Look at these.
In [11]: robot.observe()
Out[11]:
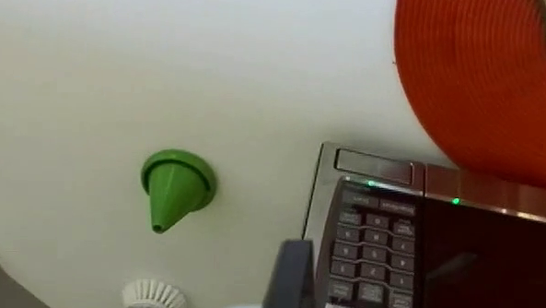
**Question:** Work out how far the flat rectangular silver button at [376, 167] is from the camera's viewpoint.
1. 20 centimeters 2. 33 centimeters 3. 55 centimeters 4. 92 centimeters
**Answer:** 3

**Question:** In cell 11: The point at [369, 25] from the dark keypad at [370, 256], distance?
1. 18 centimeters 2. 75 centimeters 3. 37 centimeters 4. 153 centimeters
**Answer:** 1

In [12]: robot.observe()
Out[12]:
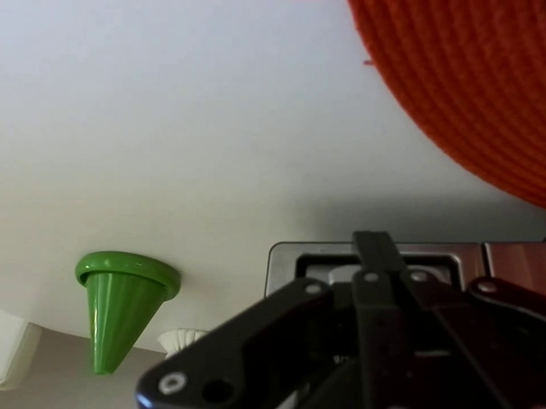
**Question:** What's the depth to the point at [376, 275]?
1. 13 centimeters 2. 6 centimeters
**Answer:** 1

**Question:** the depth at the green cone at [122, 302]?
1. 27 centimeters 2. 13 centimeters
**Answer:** 1

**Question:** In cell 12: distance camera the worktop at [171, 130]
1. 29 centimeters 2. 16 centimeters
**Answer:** 2

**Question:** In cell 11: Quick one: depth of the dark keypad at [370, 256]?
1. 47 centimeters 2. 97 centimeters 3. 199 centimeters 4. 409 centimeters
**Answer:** 1

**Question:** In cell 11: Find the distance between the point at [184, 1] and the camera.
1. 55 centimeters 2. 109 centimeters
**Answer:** 1

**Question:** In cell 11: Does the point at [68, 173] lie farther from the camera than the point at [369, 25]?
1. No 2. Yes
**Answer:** 2

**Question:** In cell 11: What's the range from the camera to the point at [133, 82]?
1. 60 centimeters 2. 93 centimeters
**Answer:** 1

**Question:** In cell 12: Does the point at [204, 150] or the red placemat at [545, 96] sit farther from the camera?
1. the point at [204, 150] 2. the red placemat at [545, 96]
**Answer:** 1

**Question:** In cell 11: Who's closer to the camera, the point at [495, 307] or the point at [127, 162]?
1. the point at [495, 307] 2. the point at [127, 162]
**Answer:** 1

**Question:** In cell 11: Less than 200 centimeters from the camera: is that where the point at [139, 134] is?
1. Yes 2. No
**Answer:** 1

